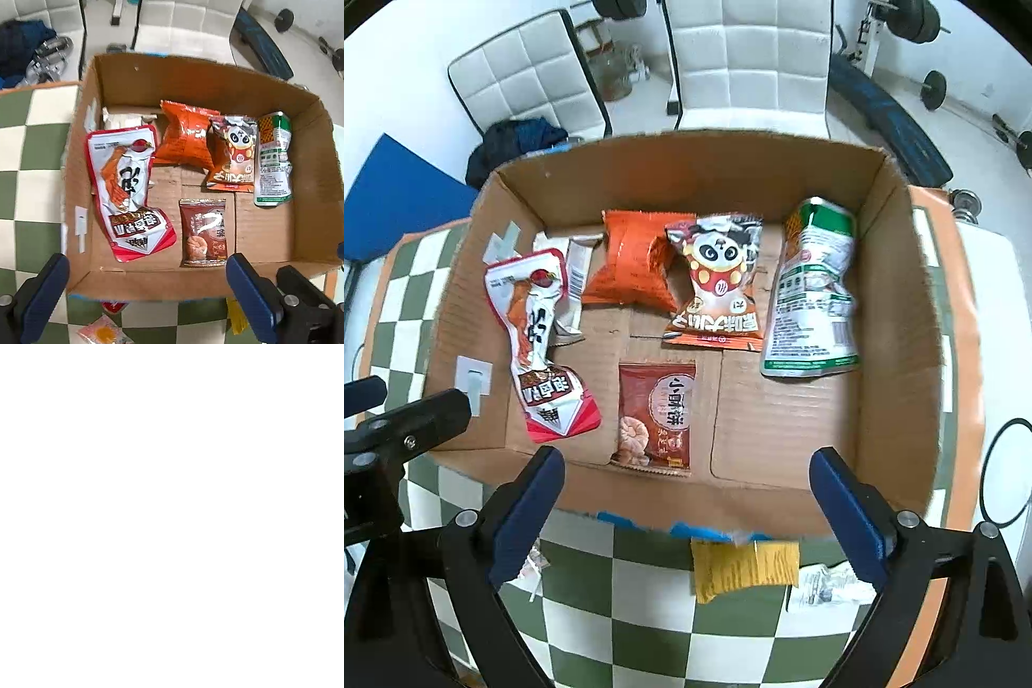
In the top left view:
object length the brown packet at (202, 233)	90 millimetres
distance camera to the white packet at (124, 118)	269 millimetres
